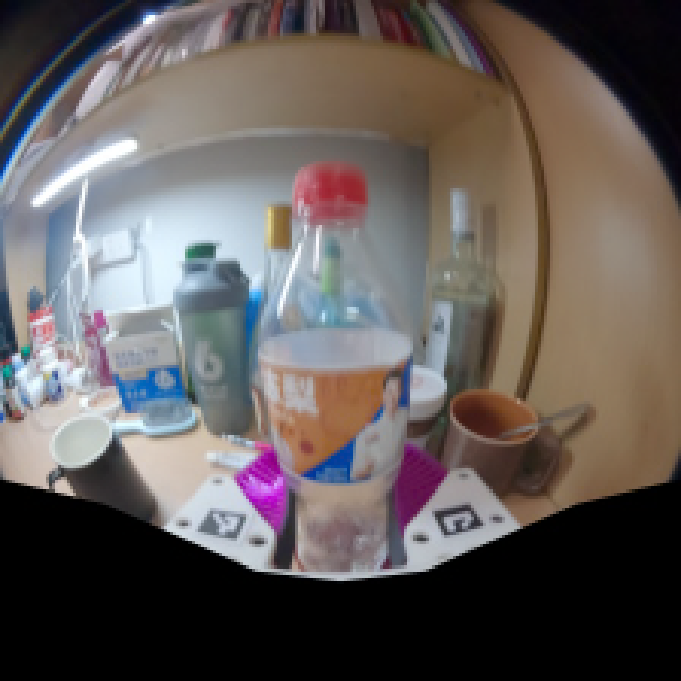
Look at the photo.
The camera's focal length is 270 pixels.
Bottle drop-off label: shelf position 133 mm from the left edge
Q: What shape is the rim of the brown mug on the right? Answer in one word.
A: Round
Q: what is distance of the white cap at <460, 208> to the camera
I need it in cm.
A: I'd estimate 26.2 cm.
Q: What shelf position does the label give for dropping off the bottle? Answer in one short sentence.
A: The label gives a shelf position of 133 mm from the left edge.
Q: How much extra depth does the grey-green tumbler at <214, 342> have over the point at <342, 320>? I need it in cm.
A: Roughly 20.0 cm farther from the camera.
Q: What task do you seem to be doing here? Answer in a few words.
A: Gripping a plastic drink bottle
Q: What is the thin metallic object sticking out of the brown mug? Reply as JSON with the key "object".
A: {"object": "spoon"}
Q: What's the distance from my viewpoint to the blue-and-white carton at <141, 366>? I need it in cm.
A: The blue-and-white carton at <141, 366> sits about 31.7 cm away.
